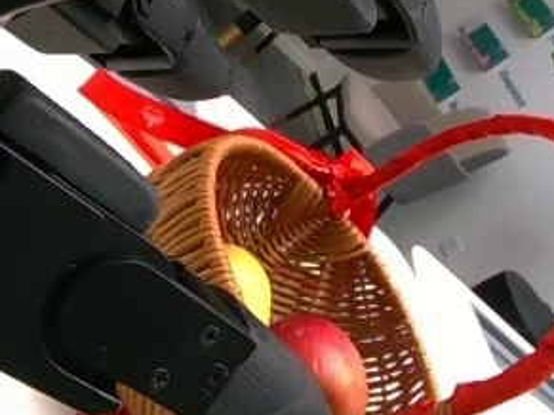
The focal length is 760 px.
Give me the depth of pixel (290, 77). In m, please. From where the picture was taken, pixel (290, 77) is about 4.009 m away.
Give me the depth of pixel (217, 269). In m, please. From where the picture was taken, pixel (217, 269) is about 0.277 m away.
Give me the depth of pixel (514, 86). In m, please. From where the picture was taken, pixel (514, 86) is about 3.420 m away.
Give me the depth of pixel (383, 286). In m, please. From where the picture was taken, pixel (383, 286) is about 0.427 m away.
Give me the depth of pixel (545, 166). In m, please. From where the picture was taken, pixel (545, 166) is about 3.136 m away.
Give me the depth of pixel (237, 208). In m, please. From where the picture was taken, pixel (237, 208) is about 0.387 m away.
